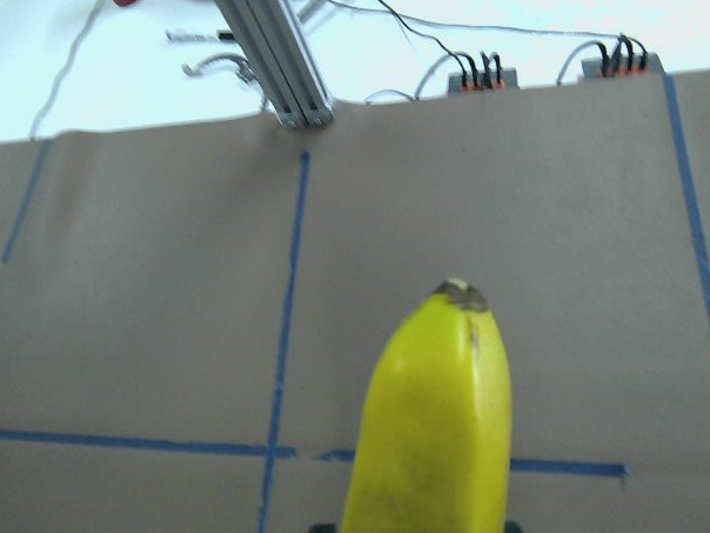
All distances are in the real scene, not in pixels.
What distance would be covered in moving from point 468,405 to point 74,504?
551 mm

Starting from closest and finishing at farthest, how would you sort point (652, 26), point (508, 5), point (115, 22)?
point (652, 26), point (508, 5), point (115, 22)

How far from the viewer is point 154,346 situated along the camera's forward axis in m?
0.593

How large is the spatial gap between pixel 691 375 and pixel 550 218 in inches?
7.38

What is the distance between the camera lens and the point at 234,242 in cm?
62.5

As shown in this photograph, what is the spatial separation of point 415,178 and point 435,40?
1.051 feet

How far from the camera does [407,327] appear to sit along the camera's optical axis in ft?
0.480

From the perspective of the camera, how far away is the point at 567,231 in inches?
20.89

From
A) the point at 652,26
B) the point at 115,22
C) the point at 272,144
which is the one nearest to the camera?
the point at 272,144

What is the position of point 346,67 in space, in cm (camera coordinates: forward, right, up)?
(83.1, -1.3, 30.5)

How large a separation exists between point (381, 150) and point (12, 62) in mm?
849

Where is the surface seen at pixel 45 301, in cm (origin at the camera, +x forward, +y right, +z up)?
(65.8, -37.1, -4.2)

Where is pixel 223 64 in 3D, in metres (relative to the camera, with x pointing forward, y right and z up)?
(0.899, -0.217, 0.335)

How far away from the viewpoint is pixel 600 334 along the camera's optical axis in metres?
0.483

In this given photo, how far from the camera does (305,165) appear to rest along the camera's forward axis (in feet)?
2.116

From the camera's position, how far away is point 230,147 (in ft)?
2.249

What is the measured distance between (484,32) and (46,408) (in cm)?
74.4

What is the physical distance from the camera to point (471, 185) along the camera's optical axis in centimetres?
57.8

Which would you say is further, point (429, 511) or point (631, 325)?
point (631, 325)

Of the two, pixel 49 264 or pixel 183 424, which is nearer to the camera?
pixel 183 424

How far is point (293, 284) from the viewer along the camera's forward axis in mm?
583

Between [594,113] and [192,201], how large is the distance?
0.472m

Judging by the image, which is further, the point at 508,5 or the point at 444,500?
the point at 508,5
